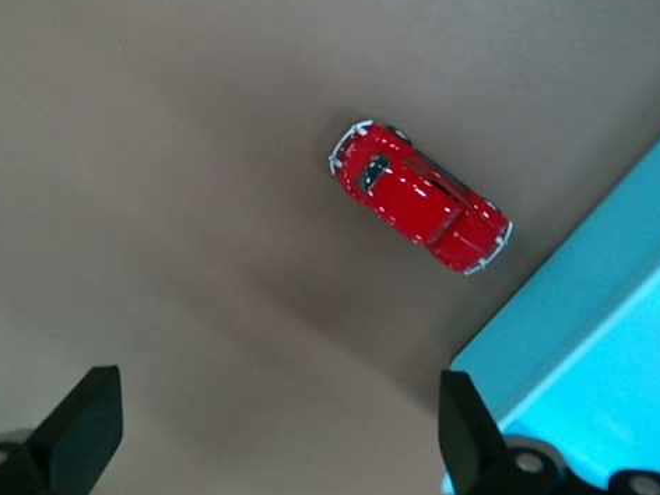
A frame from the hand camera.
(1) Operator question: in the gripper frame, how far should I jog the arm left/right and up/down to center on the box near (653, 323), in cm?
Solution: In the gripper's frame, pointing the fingers straight at the box near (653, 323) calls for a shift of 22.2 cm to the right and 4.7 cm down.
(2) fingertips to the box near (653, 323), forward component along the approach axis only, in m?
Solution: That'd be 0.168 m.
